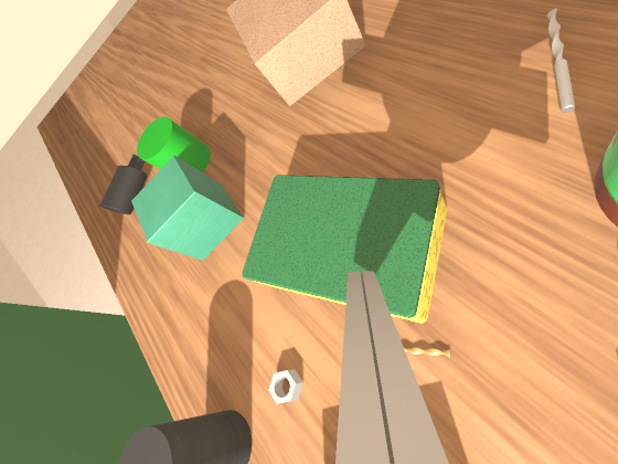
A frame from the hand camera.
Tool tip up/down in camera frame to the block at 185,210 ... up
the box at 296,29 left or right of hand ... left
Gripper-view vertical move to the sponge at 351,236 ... up
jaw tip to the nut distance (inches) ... 3.6
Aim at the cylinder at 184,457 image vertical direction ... down
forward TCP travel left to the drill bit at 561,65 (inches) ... 2.4
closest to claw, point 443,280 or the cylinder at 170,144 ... point 443,280
